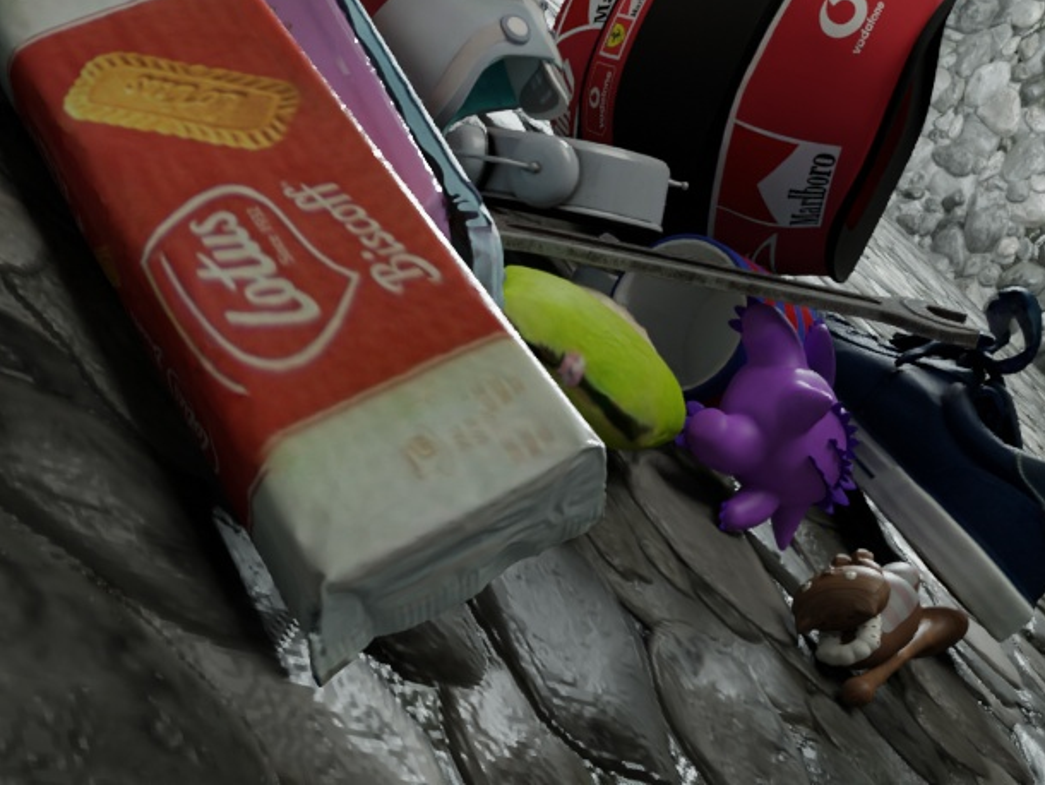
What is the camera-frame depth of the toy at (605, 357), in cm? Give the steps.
Edges: (522, 265), (662, 445)
Actual size parallel to the image plane: about 8.9 cm
Size in the image = sqrt((662 - 522)^2 + (445 - 265)^2) = 228 px
Focal length: about 1570 px
Distance from the camera = focal length * actual size / size in the image = 1570 * 8.9 / 228 = 61.3 cm
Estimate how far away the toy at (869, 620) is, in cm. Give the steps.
Edges: (838, 700), (967, 614)
Actual size parallel to the image plane: about 6.1 cm
Size in the image = sqrt((967 - 838)^2 + (700 - 614)^2) = 155 px
Distance from the camera = focal length * actual size / size in the image = 1570 * 6.1 / 155 = 61.8 cm
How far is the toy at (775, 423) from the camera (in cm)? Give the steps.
Edges: (777, 307), (778, 546)
Actual size parallel to the image plane: about 10.1 cm
Size in the image = sqrt((778 - 777)^2 + (546 - 307)^2) = 239 px
Distance from the camera = focal length * actual size / size in the image = 1570 * 10.1 / 239 = 66.3 cm
